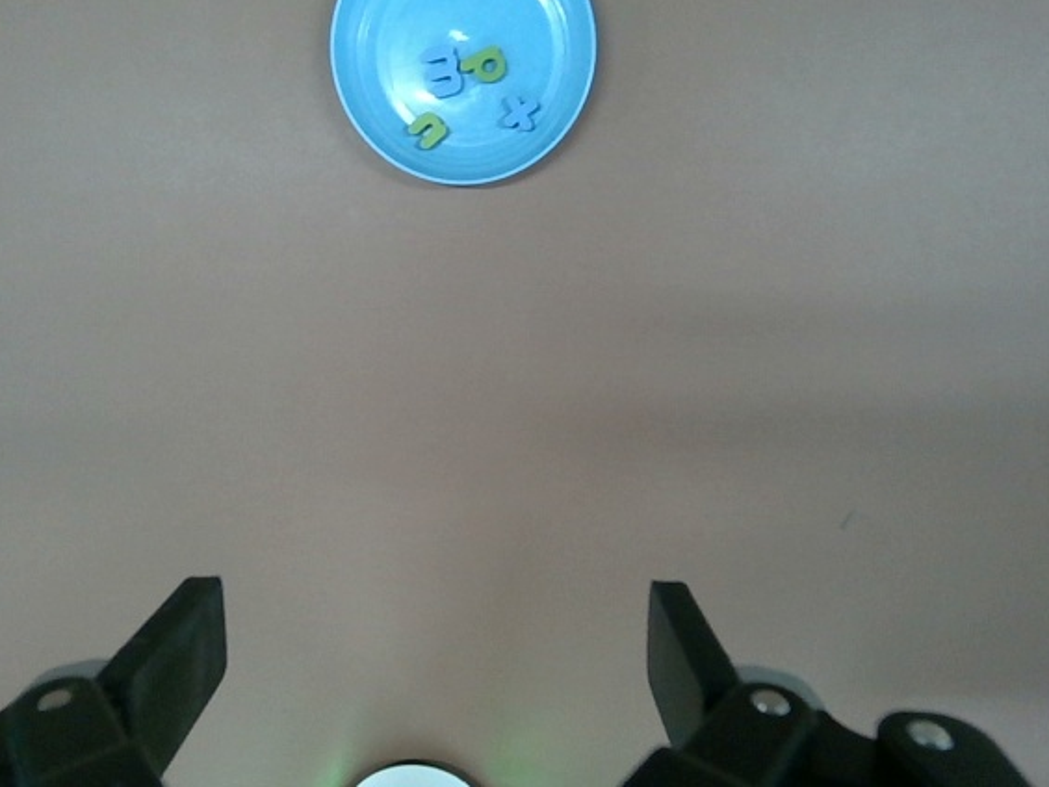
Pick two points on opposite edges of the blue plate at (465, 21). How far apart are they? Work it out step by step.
Physical span ~ 19.8 cm
Opposite edges: (331, 45), (595, 45)
Span in pixels = 595 - 331 = 264 px
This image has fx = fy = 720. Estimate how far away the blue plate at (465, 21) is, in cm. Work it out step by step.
Distance = focal length * physical span / span in pixels = 720 * 19.8 / 264 = 54.0 cm
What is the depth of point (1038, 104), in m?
0.561
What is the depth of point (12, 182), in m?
0.586
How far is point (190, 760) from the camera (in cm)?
68.6
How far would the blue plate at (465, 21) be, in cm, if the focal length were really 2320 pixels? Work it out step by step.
Distance = focal length * physical span / span in pixels = 2320 * 19.8 / 264 = 174.0 cm
